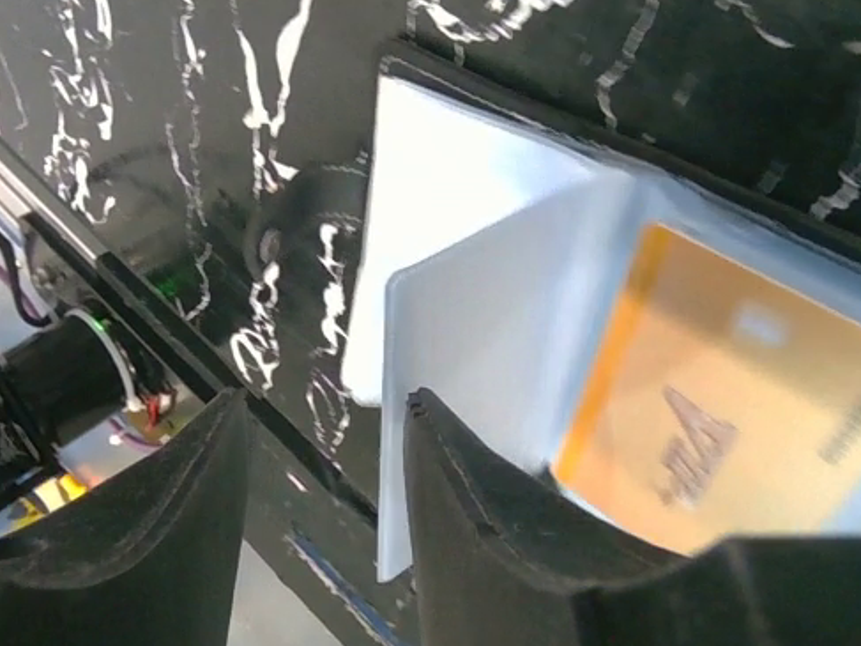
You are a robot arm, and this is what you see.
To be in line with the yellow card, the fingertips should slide eighty-nine millimetres right.
